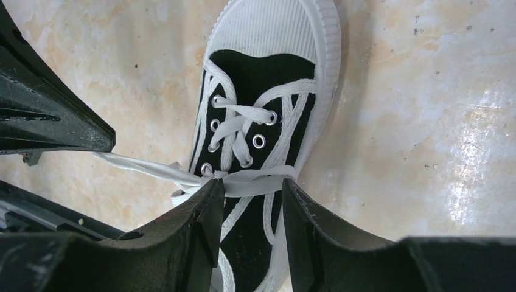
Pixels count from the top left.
How far forward is the shoe @ (x=273, y=55), measured from the fingertips along where the gripper points (centimetres)? Leave out the unit. 6
Is the shoe @ (x=273, y=55) right of the gripper or left of it? right
